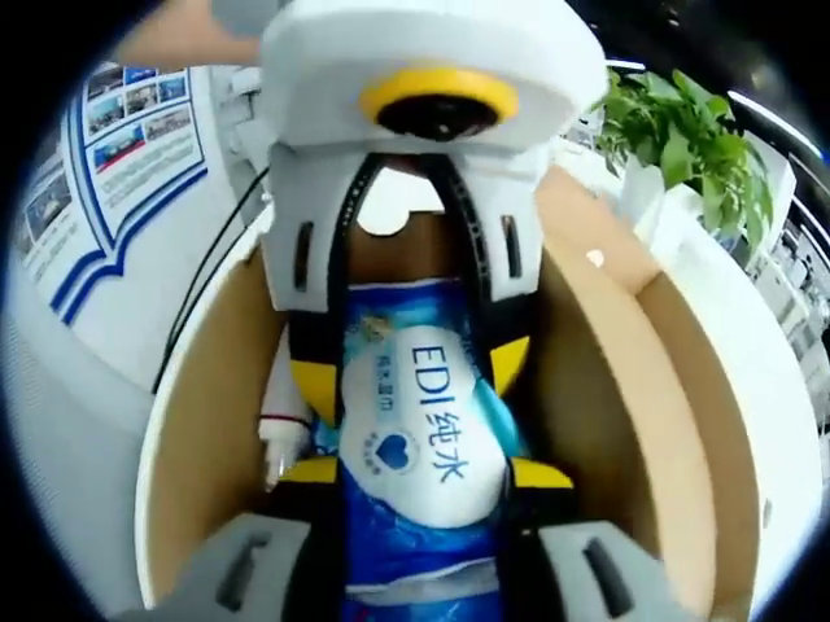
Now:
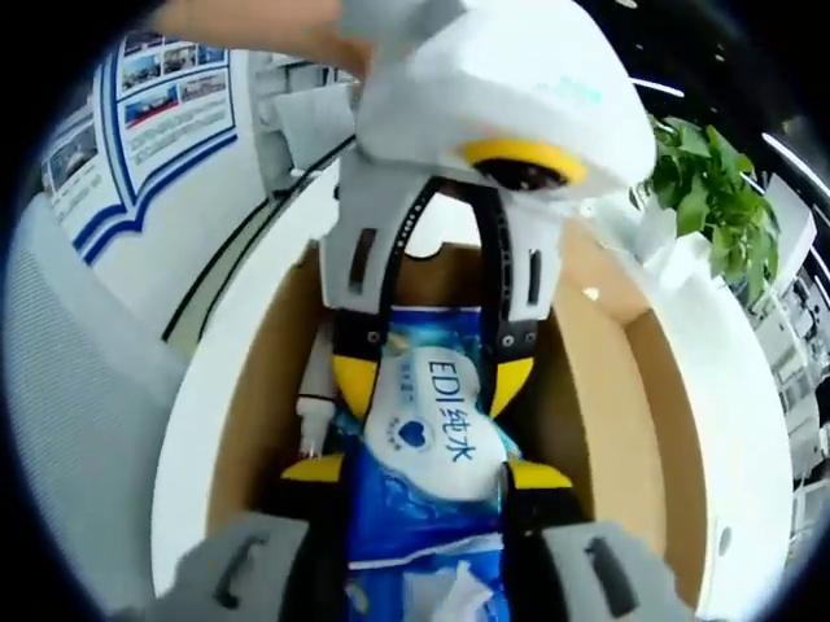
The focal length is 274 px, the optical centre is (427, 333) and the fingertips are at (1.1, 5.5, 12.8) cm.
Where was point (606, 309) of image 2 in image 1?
[613, 275]
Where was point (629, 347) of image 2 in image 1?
[646, 316]
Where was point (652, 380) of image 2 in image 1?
[678, 349]
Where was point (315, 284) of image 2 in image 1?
[265, 286]
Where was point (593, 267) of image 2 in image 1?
[589, 226]
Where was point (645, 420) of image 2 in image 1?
[680, 395]
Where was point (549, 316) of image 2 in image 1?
[539, 288]
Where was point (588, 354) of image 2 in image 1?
[608, 323]
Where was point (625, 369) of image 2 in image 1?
[648, 340]
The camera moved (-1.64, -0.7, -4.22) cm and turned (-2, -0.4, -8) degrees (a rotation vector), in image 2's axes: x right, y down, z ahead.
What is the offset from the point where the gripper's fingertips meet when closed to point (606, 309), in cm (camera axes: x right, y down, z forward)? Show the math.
Match in image 1: (613, 275)
Lens distortion: significant, but it mostly cancels in the depth
Corrected for the turn = (613, 275) rotated by (2, 0.4, 8) degrees = (624, 292)
Parallax in x = 624 − 606 = 18 px
Pixels from centre = 624 − 427 = 197 px
Depth = (focal length × move right − pixels from centre × move ahead) / parallax = (274 × (-1.64) − 197 × (-4.22)) / 18 = (-449.36 − (-831.34)) / 18 = 381.98 / 18 = 21.2 cm
Right of the camera ≈ 16.4 cm
Down from the camera ≈ -2.2 cm
From the fingertips = (right, down, depth) − fingertips = (16.4, -2.2, 21.2) − (1.1, 5.5, 12.8) = (15.3, -7.7, 8.4) cm
Between the fingers? no
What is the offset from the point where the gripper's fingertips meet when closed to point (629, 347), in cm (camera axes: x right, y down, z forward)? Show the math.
Match in image 1: (646, 316)
Lens distortion: too large to triangulate
Estimated depth ≈ 21.5 cm
Right of the camera ≈ 19.8 cm
Down from the camera ≈ 1.4 cm
From the fingertips = (right, down, depth) − fingertips = (19.8, 1.4, 21.5) − (1.1, 5.5, 12.8) = (18.7, -4.1, 8.7) cm
Between the fingers? no
